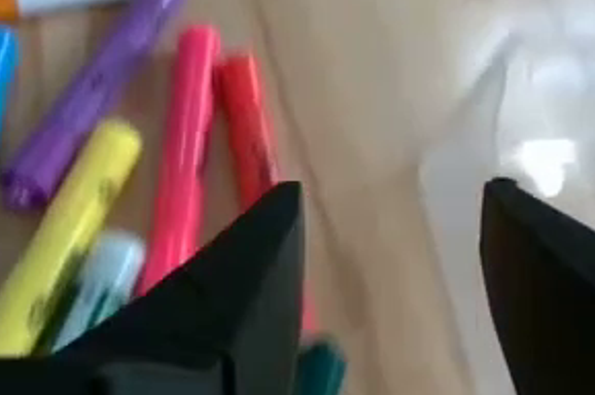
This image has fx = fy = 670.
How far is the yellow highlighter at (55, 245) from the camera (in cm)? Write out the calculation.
True size ≈ 1.6 cm
Endpoints: (37, 234), (81, 260)
Size in pixels = √((81 − 37)² + (260 − 234)²) = 51 px
Depth = focal length × true size ÷ size in pixels = 670 × 1.6 ÷ 51 = 21.0 cm
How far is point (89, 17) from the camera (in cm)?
27.7
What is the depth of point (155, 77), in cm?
27.5
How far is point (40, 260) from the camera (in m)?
0.202
